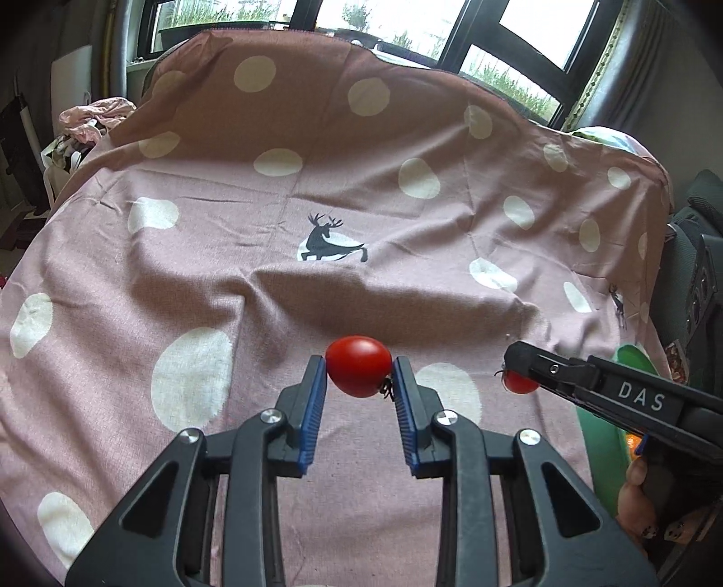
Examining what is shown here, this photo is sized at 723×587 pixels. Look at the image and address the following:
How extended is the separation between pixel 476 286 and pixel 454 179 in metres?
0.20

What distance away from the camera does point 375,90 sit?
345mm

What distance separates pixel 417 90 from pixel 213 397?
48.3 centimetres

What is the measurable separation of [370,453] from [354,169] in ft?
1.07

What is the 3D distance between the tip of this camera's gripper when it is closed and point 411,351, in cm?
9.5

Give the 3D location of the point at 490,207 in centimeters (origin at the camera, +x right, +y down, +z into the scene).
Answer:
(20.0, -13.8, 38.5)

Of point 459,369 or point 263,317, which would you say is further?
point 459,369

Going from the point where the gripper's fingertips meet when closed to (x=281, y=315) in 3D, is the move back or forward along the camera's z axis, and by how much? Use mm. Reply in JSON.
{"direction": "forward", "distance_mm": 61}

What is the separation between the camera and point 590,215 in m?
0.41

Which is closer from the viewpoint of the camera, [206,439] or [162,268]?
[206,439]

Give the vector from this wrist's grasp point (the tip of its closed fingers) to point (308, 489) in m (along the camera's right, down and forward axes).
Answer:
(-0.032, 0.081, 0.003)

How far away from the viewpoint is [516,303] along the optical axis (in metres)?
0.24

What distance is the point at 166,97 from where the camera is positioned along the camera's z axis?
26.2 centimetres

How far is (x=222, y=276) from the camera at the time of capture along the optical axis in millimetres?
167

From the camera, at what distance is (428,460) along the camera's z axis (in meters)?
0.06

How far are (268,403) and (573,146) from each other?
2.325ft

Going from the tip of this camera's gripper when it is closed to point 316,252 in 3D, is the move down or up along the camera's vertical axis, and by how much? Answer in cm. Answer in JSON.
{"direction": "up", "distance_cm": 7.5}

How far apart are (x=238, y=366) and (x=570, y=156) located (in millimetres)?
677

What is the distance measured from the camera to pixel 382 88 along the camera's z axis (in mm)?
346

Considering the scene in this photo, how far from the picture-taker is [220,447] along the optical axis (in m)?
0.06

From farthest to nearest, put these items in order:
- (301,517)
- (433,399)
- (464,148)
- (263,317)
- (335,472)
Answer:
1. (464,148)
2. (263,317)
3. (335,472)
4. (301,517)
5. (433,399)

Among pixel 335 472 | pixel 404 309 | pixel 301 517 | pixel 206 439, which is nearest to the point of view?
pixel 206 439

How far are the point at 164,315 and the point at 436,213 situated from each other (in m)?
0.32

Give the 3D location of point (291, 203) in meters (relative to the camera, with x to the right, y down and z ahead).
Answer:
(-0.078, -0.101, 0.288)

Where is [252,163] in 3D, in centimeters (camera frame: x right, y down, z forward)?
(-14.8, -17.8, 32.2)

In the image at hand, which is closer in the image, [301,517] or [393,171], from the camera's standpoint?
[301,517]

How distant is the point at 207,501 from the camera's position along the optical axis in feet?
0.16
